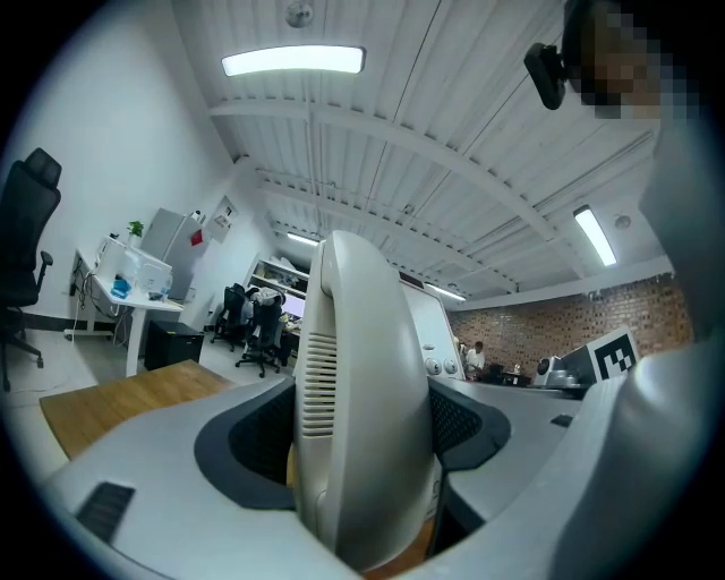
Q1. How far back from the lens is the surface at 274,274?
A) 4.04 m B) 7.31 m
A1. A

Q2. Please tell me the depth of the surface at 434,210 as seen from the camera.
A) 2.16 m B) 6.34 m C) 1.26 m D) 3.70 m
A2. A

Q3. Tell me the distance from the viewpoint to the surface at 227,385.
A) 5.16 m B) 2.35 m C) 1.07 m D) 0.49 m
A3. D

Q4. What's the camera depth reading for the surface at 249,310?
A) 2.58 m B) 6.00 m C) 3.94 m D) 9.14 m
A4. A

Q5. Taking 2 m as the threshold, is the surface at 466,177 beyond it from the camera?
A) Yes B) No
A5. B

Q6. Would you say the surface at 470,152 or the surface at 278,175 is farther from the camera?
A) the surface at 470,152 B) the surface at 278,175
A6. B

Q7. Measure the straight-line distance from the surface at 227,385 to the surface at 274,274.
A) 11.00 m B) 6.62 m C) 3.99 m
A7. C

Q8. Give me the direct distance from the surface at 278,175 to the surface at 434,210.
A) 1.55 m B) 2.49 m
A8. B

